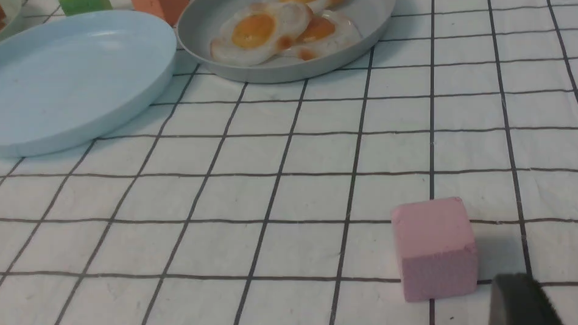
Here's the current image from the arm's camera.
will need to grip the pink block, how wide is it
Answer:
Just about 35 mm.
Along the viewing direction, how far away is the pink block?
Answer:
The camera is 245 mm from the pink block.
